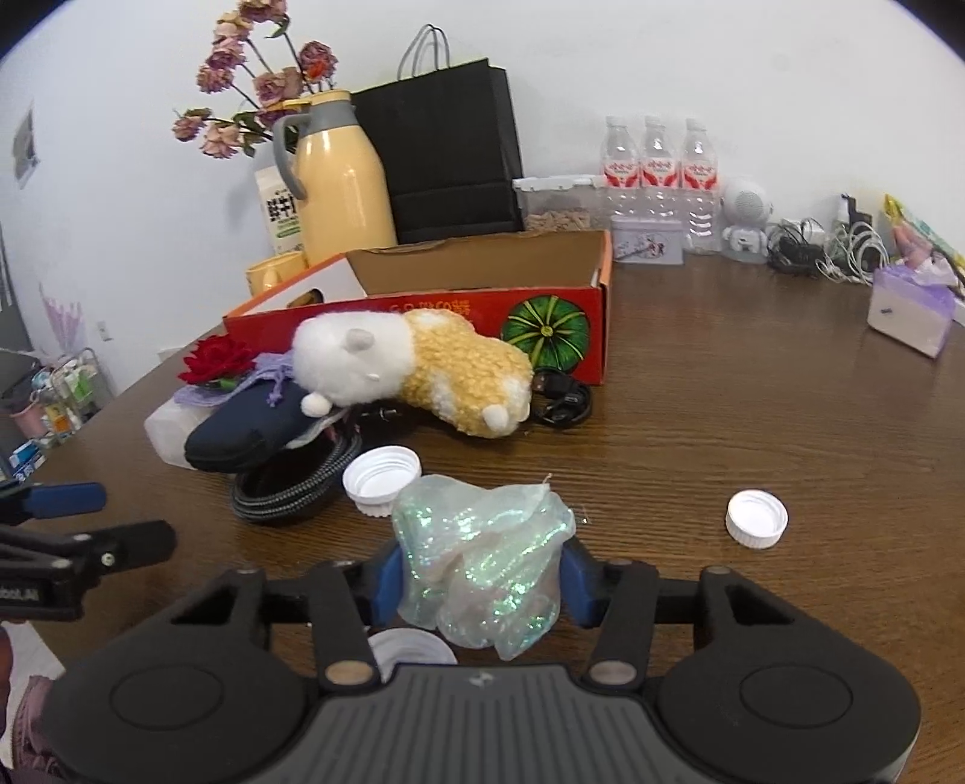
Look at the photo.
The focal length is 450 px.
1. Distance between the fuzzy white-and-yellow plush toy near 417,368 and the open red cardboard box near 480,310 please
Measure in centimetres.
Approx. 7.2 centimetres
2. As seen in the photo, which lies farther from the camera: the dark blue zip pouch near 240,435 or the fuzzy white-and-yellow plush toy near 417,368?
The fuzzy white-and-yellow plush toy
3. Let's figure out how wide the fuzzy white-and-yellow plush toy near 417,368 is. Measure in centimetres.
Approx. 5.7 centimetres
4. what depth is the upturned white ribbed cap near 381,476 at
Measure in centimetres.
Approx. 22.3 centimetres
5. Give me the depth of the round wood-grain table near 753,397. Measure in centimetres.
Approx. 26.6 centimetres
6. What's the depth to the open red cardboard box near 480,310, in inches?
Approx. 11.2 inches
